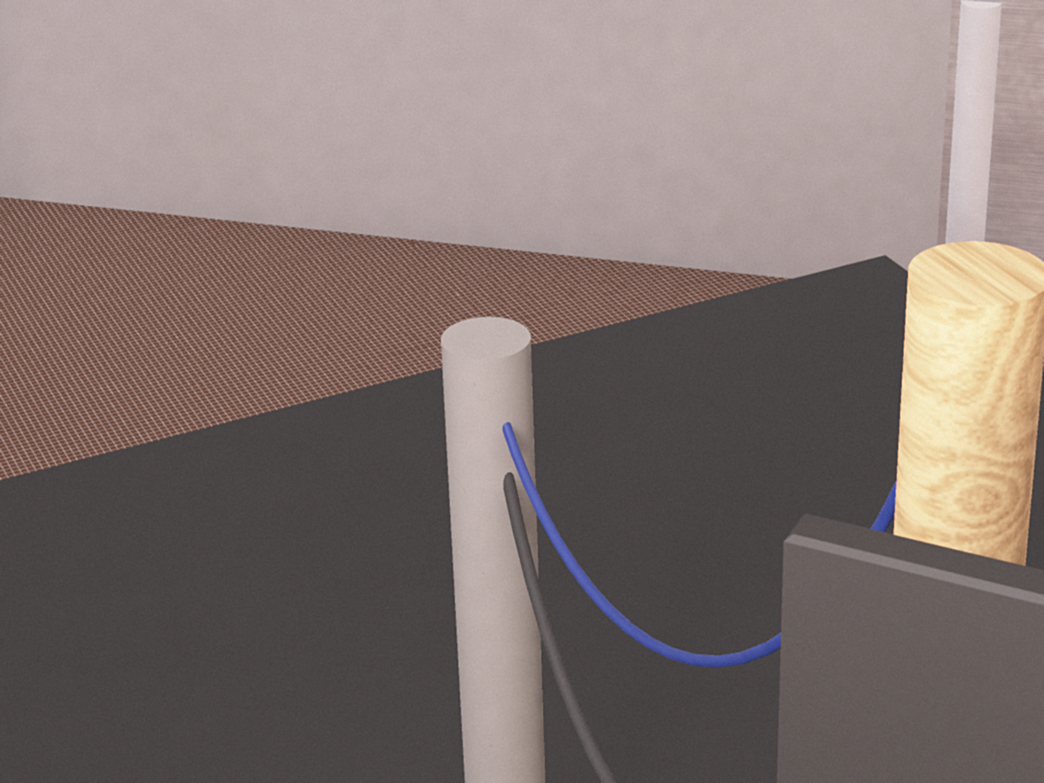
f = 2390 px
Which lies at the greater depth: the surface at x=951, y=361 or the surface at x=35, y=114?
the surface at x=35, y=114
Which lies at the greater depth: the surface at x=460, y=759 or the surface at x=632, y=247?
the surface at x=632, y=247
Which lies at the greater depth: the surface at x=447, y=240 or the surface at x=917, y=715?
the surface at x=447, y=240
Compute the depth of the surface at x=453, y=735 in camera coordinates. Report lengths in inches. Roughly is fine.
approx. 40 in
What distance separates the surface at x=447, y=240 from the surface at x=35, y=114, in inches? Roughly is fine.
approx. 24 in
